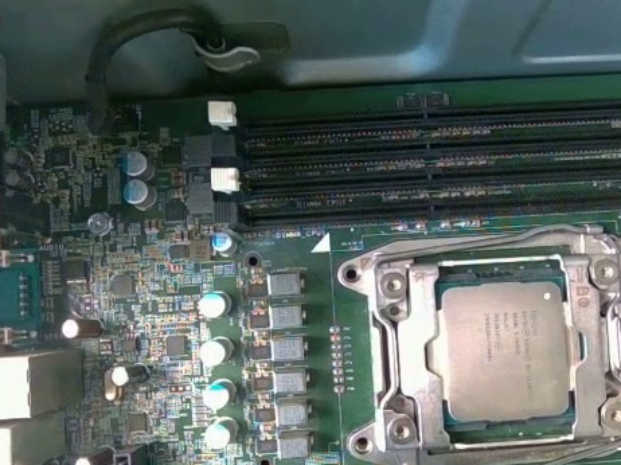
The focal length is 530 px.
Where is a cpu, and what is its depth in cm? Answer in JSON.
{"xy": [506, 352], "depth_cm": 16.6}
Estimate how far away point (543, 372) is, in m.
0.167
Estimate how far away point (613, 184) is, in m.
0.175
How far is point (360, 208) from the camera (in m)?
0.174
